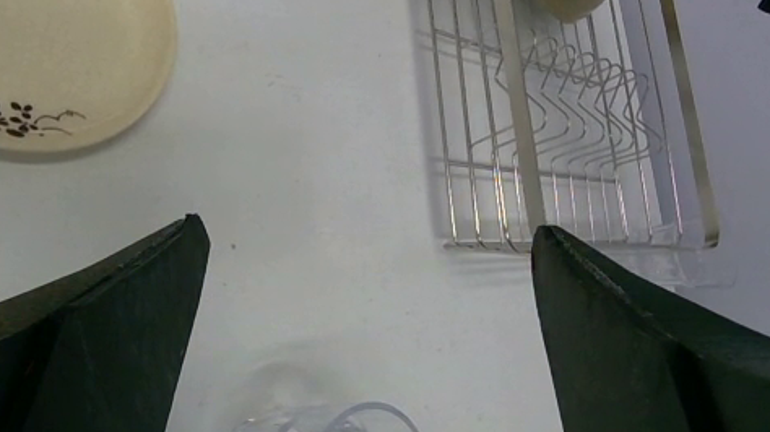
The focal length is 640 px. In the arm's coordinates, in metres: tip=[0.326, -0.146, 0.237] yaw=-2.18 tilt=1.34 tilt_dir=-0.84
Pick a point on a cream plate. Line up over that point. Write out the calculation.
Cream plate: at (28, 34)
Spot straight below the gripper: (55, 314)
Offset right in the picture: about -0.041 m
Offset up in the picture: about 0.134 m
Picture right, in the arm's axes = (cos(yaw), sin(yaw)) = (cos(-2.18), sin(-2.18)) = (-0.572, -0.820)
Picture up, in the arm's axes = (-sin(yaw), cos(yaw)) = (0.820, -0.572)
Move = offset right * picture right + offset up * picture up = -0.041 * (-0.572, -0.820) + 0.134 * (0.820, -0.572) = (0.133, -0.043) m
Target = tip + move = (0.326, -0.146) + (0.133, -0.043) = (0.459, -0.189) m
Distance to move = sqrt(0.133^2 + (-0.043)^2) = 0.140 m
Already lined up (within 0.02 m)? 0.140 >= 0.02, so no
